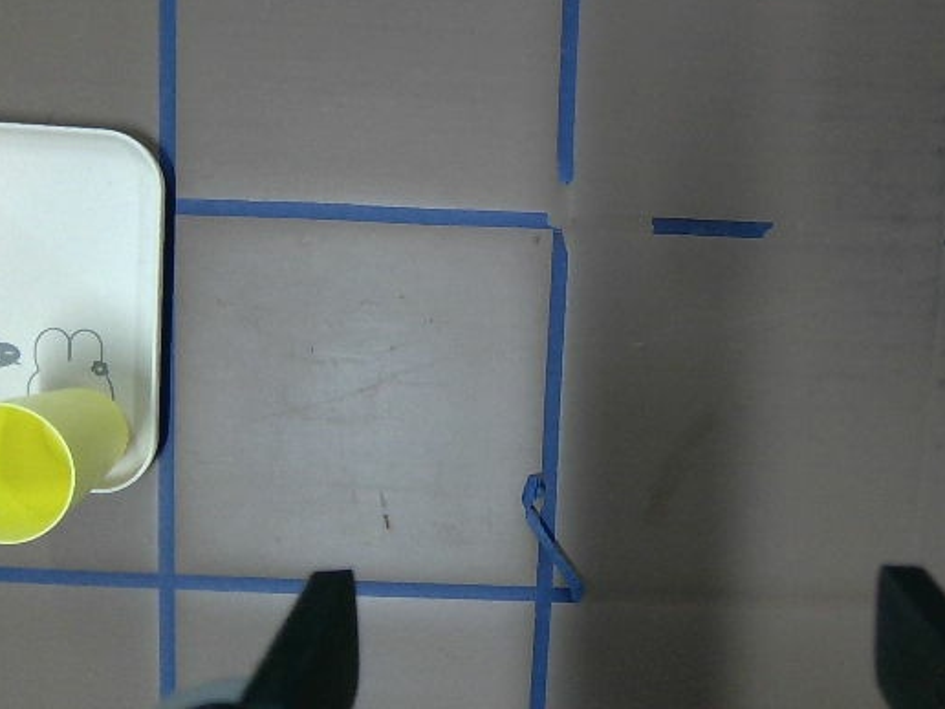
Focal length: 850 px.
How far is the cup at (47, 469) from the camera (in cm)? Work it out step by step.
Real size: about 7.4 cm
Edges: (47, 392), (47, 530)
Apparent size = 530 - 392 = 138 px
Distance from the camera = focal length * real size / apparent size = 850 * 7.4 / 138 = 45.6 cm
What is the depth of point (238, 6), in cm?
50.5
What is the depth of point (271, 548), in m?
0.538
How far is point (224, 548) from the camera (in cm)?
53.7
